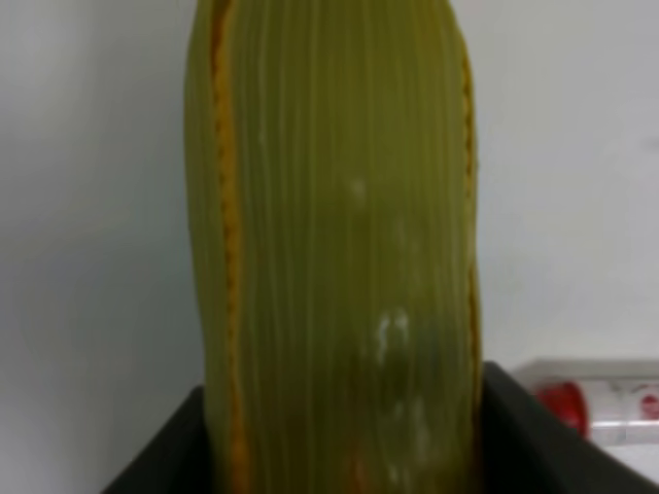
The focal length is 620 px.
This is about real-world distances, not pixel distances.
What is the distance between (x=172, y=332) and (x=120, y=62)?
2.41 inches

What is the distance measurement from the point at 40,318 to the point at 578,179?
12.7 cm

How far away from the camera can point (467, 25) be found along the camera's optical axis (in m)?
0.15

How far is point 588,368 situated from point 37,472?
126 millimetres

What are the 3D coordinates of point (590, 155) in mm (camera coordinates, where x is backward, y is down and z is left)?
(-150, -21, -62)

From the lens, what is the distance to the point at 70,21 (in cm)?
14.0

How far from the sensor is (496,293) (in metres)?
0.15

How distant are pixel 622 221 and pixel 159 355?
0.367ft

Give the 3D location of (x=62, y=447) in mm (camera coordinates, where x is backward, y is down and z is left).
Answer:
(-136, 44, 57)

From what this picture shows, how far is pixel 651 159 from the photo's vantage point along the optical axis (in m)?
0.15

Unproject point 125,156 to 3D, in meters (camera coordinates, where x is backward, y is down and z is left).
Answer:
(-0.140, -0.019, 0.045)

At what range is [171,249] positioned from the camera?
0.14 metres

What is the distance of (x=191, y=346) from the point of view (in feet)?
0.47

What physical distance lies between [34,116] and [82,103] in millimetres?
11

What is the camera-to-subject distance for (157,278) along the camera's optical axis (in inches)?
5.50

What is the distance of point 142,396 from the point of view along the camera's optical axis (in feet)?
0.45

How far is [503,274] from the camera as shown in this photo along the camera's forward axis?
14.7cm
